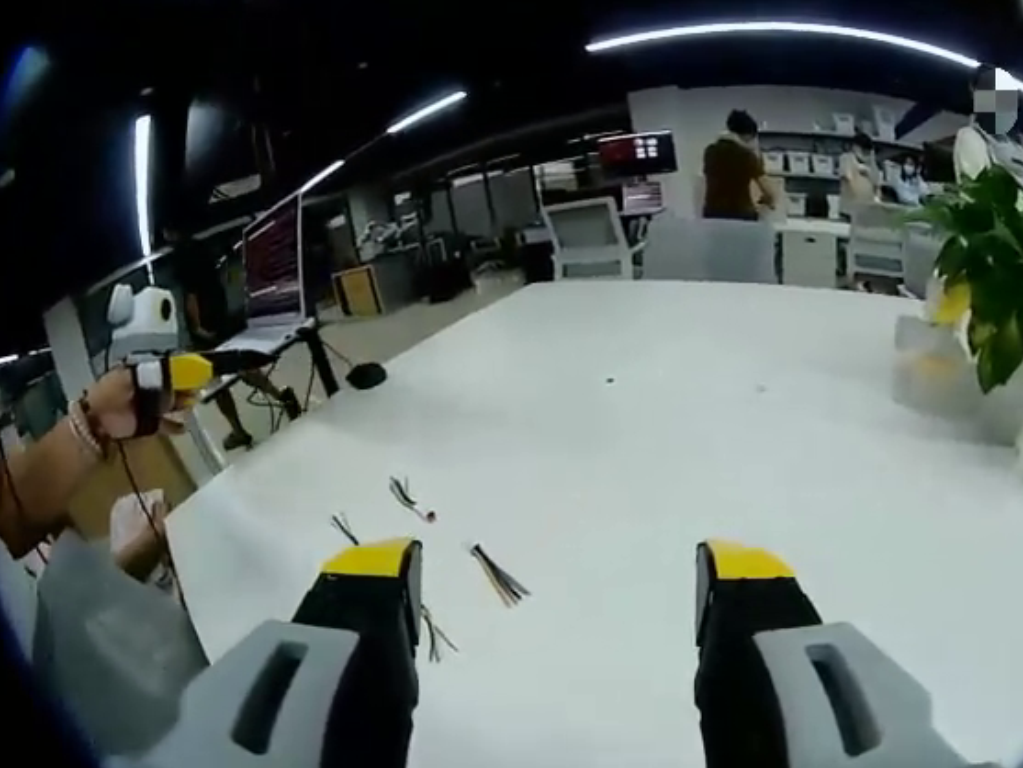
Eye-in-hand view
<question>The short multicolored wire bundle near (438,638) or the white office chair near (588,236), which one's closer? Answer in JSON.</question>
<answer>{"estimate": "short multicolored wire bundle"}</answer>
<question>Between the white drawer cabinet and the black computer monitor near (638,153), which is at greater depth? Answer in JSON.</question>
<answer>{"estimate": "black computer monitor"}</answer>
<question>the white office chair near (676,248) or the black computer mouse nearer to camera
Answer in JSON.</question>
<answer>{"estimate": "black computer mouse"}</answer>
